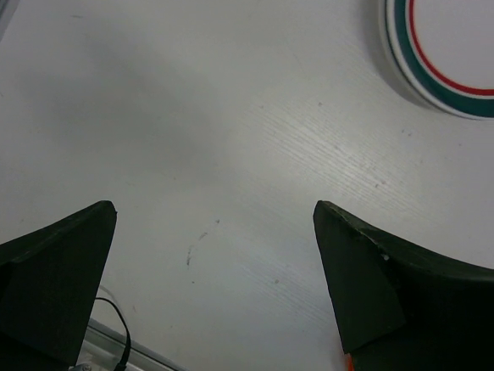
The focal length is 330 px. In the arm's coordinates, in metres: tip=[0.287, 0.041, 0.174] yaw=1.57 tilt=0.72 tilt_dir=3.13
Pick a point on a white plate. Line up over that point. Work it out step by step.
White plate: pixel (438, 14)
Going straight down, the gripper lands at: (218, 158)
Offset right in the image ≈ 0.196 m
Offset up in the image ≈ 0.127 m
Image right, in the arm's axes = (cos(yaw), sin(yaw)) = (cos(1.57), sin(1.57)) = (0.001, 1.000)
Image up, in the arm's axes = (-sin(yaw), cos(yaw)) = (-1.000, 0.001)
Move = offset right × image right + offset up × image up = 0.196 × (0.001, 1.000) + 0.127 × (-1.000, 0.001) = (-0.127, 0.196) m
New position = tip + move = (0.287, 0.041) + (-0.127, 0.196) = (0.160, 0.237) m
Length of the move = √((-0.127)² + 0.196²) = 0.234 m
Lined up before moving (within 0.02 m)? 0.234 ≥ 0.02, so no
